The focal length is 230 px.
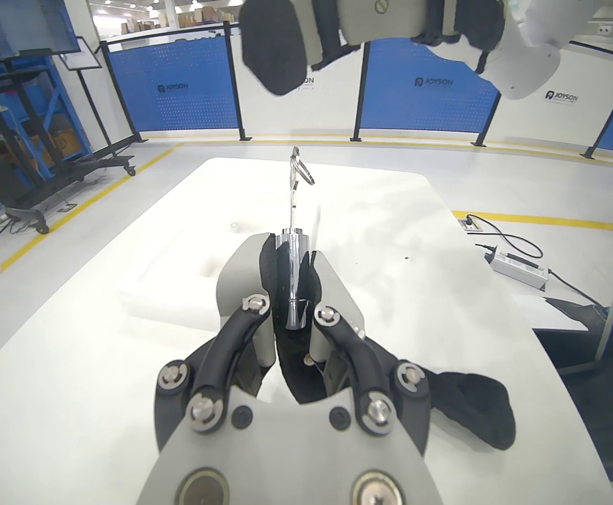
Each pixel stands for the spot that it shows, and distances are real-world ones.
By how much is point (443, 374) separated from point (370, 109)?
9.950 ft

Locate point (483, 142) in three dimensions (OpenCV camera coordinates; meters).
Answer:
(2.298, -1.379, 2.619)

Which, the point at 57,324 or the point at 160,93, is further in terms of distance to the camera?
the point at 160,93

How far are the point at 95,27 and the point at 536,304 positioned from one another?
4272mm

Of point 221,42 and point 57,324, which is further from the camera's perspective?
point 221,42

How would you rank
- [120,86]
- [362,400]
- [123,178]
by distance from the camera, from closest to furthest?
[362,400]
[123,178]
[120,86]

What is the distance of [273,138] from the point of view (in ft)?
9.63

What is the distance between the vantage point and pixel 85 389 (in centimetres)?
19.7

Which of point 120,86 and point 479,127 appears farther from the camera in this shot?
point 120,86

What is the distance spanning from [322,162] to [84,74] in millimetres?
2740

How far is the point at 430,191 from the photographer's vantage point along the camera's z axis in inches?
20.63

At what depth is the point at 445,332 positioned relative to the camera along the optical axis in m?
0.25

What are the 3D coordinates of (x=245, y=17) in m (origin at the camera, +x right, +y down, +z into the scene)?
(-0.029, -0.149, 0.132)

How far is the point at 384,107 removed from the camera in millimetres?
2502

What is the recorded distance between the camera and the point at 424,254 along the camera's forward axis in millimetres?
356

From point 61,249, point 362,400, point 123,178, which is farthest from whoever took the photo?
point 123,178

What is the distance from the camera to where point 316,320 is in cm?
8.6

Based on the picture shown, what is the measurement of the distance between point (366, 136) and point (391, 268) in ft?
9.79

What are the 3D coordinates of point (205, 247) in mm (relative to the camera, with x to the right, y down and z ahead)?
(-116, -12, 303)

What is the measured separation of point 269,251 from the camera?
11.6 centimetres

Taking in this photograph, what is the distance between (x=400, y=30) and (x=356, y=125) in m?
2.95

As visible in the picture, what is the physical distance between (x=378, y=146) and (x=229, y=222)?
2.78 meters

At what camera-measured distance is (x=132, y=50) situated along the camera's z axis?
2391 millimetres
